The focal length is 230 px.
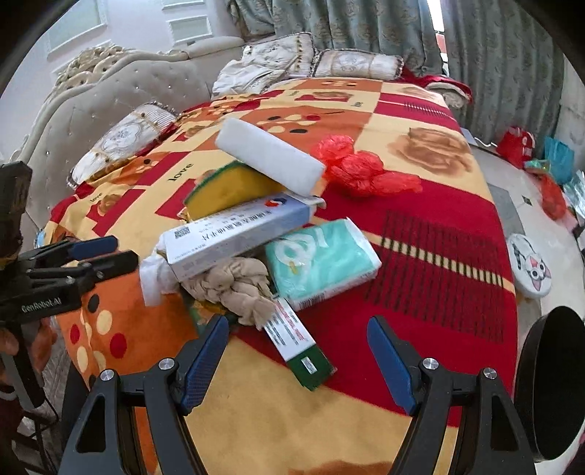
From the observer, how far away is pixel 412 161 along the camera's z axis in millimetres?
276

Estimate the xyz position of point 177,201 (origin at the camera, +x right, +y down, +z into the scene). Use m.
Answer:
(-0.178, -0.089, 0.303)

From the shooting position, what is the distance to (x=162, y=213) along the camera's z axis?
29.1 cm

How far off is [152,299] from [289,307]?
0.116 metres

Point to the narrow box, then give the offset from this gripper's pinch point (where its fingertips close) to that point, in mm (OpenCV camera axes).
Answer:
(298, 340), offset (2, 15, 10)

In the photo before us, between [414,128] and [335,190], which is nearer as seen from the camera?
[335,190]

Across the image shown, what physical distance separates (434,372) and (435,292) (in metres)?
0.119

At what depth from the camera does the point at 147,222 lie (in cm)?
28.6

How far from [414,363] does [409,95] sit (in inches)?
31.81

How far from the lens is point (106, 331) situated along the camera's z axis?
0.181 metres

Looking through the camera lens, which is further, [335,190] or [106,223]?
[106,223]

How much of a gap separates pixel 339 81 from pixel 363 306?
951 mm

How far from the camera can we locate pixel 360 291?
0.175m

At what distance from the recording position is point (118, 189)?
591mm

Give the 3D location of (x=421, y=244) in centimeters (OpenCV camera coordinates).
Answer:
(12.1, -1.5, 19.2)

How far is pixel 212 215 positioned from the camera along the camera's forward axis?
17.3 cm

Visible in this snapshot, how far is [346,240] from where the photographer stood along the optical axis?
0.564 feet

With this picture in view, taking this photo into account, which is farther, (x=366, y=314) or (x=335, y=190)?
(x=335, y=190)
